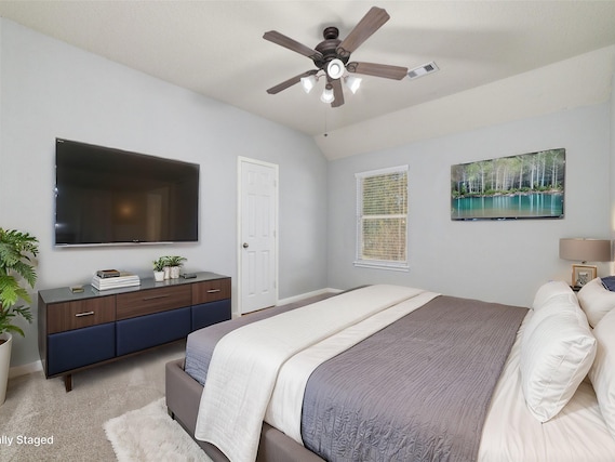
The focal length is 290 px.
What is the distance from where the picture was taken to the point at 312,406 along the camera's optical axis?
1.14 metres

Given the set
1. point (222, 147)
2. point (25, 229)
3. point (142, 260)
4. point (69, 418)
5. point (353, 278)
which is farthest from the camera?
point (353, 278)

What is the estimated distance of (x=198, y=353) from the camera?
5.22ft

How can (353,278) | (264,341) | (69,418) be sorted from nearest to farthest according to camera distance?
1. (264,341)
2. (69,418)
3. (353,278)

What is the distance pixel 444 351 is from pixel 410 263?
3.10m

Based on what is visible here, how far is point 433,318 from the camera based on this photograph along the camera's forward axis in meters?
1.96

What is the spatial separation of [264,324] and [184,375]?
20.7 inches

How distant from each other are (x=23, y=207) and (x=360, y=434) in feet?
9.66

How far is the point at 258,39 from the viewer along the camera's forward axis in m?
2.47

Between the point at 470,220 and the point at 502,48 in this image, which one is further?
the point at 470,220

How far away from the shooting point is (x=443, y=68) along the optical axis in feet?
9.71

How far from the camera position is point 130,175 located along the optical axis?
281cm

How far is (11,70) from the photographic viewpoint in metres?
2.24

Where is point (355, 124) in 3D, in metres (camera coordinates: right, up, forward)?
(0.73, 1.63, 4.48)

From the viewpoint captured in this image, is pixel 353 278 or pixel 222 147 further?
pixel 353 278

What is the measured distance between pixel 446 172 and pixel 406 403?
3.70 m

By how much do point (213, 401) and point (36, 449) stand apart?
111 centimetres

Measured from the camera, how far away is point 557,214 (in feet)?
10.8

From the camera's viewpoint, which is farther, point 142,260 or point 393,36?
point 142,260

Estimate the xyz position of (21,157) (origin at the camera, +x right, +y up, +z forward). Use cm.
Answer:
(-231, 59, 229)

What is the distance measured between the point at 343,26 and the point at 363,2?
277mm

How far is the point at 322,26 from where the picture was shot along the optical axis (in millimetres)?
2328

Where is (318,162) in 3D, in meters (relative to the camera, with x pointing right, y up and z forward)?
(0.19, 1.21, 5.18)
